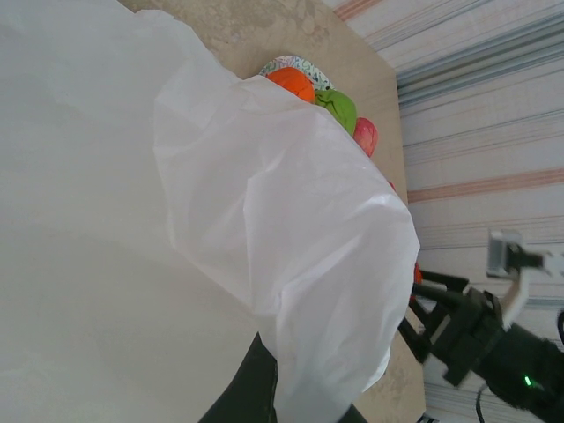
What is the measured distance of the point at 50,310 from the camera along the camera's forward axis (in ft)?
0.695

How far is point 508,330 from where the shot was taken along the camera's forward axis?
0.913 ft

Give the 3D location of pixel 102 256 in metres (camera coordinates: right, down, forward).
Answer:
(-0.125, 0.033, 0.243)

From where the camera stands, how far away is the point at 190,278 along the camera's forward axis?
11.52 inches

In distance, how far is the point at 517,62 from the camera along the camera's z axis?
25.83 inches

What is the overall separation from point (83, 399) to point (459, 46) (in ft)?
2.619

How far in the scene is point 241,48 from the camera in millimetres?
377

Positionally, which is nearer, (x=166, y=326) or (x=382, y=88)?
(x=166, y=326)

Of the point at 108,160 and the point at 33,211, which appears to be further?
the point at 108,160

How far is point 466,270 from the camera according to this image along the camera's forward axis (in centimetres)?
69.3

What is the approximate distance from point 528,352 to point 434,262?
1.588ft

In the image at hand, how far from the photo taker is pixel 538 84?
634 millimetres

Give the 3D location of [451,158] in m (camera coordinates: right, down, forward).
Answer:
(0.368, -0.109, 0.726)

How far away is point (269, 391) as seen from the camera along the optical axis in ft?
0.226

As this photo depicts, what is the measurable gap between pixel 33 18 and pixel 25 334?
0.202 m

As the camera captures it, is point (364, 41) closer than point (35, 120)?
No

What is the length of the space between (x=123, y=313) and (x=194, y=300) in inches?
2.42
